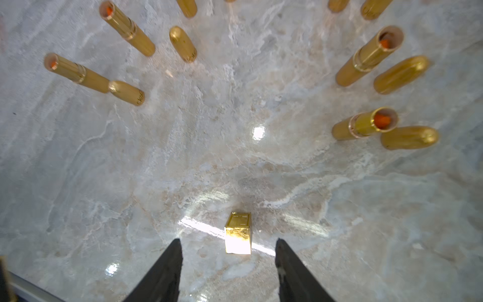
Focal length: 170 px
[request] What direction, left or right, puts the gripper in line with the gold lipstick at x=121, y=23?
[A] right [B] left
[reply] [B] left
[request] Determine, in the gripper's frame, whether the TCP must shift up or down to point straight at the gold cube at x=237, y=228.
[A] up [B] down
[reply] [B] down
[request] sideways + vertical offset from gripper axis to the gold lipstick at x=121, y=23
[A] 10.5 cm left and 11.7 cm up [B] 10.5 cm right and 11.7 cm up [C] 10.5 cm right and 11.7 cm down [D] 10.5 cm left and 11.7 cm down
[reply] [A] 10.5 cm left and 11.7 cm up
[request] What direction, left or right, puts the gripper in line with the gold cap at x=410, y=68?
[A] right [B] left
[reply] [A] right
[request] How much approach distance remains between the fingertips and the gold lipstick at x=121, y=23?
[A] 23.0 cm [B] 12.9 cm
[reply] [B] 12.9 cm
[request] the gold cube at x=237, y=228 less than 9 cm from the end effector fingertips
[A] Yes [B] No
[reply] [A] Yes
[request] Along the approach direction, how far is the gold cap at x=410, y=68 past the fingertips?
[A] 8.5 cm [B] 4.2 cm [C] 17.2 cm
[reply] [A] 8.5 cm
